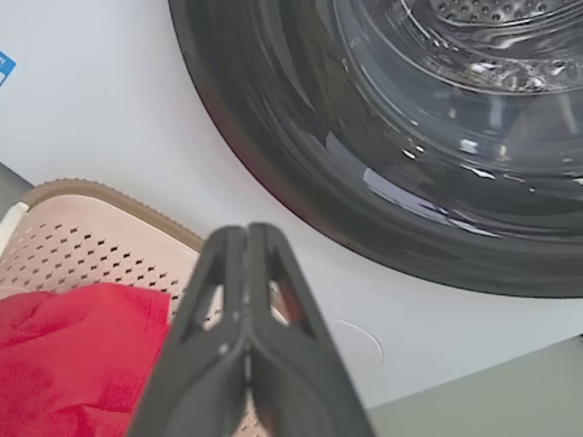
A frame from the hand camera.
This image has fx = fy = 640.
How far away from the viewer does the point at (473, 311) sit? -> Roughly 64.1 centimeters from the viewpoint.
distance from camera to the point at (30, 230)? -> 50.5 centimeters, roughly.
Calculate the distance from the point at (355, 85) to the point at (47, 238). -> Estimated: 28.3 centimeters.
Give me the range from the camera to the point at (47, 238). -> Depth: 52.9 centimeters.
